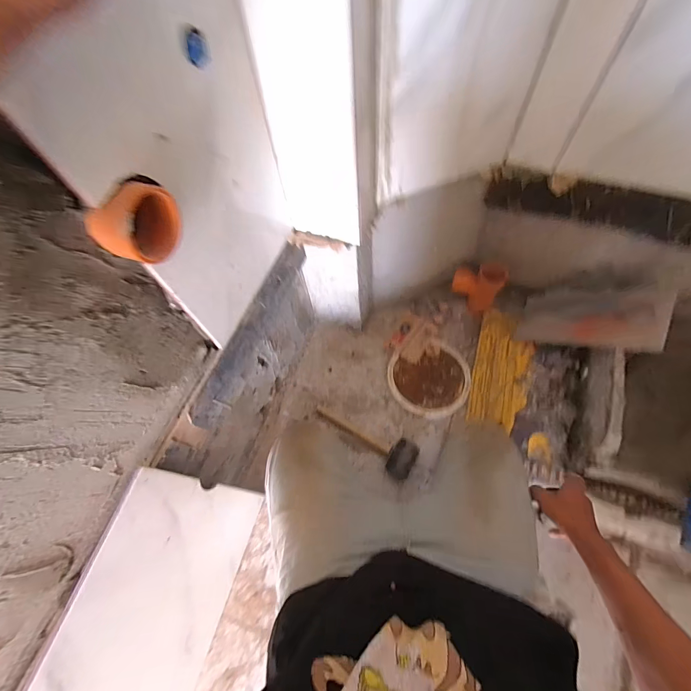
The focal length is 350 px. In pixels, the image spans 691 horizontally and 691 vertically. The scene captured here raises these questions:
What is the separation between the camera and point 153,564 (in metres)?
0.485

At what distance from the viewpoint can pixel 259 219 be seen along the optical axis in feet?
1.687

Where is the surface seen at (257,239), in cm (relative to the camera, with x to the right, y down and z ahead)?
(-13.0, -15.6, 52.1)

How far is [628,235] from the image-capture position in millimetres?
724

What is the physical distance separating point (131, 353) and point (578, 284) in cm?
96.5

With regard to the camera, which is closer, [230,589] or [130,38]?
[130,38]

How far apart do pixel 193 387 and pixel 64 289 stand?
0.239 metres

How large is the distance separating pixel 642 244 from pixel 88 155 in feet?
3.052

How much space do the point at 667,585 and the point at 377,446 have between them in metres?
0.609

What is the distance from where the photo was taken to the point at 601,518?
0.735 m

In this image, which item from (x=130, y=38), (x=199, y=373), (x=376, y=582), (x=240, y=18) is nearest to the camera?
(x=130, y=38)

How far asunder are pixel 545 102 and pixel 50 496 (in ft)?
2.727

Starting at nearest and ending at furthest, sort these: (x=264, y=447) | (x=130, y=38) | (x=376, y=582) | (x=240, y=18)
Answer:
(x=130, y=38) < (x=240, y=18) < (x=376, y=582) < (x=264, y=447)

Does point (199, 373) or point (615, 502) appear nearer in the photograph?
point (199, 373)

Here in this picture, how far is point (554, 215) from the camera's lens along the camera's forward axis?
72.8 cm

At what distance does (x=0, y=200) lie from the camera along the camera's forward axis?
0.789ft

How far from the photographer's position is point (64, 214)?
28.1cm

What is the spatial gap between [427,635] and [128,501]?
1.185 feet

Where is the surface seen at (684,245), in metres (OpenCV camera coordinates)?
(0.664, -0.196, 0.694)

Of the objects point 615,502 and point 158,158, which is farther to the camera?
point 615,502

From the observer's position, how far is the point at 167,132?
318mm

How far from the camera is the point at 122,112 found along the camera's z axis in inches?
11.01

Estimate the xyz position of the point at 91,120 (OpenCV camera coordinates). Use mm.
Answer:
(-187, -165, 260)
